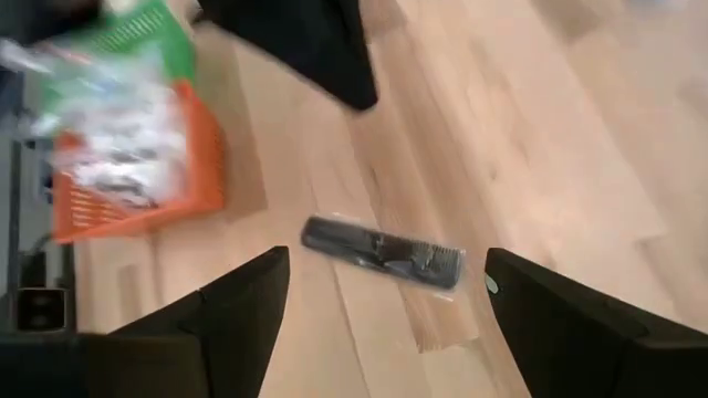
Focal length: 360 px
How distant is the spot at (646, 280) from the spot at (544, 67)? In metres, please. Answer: 0.159
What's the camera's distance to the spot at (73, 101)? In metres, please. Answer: 0.321
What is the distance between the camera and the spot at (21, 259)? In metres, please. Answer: 0.347
